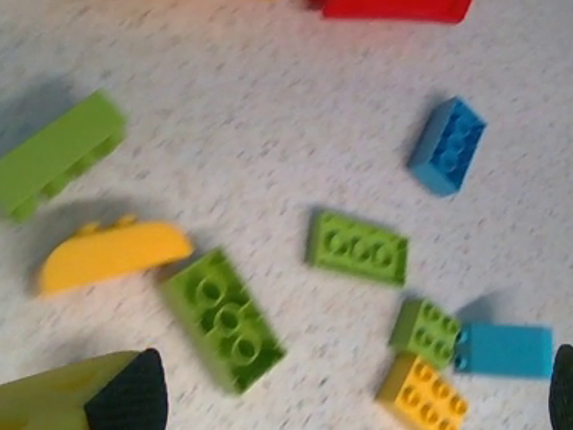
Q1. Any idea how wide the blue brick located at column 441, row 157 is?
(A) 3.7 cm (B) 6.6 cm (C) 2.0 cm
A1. A

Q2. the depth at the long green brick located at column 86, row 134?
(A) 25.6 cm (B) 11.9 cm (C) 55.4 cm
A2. A

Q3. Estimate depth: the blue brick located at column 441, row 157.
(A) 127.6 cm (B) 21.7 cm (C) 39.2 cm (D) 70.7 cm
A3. C

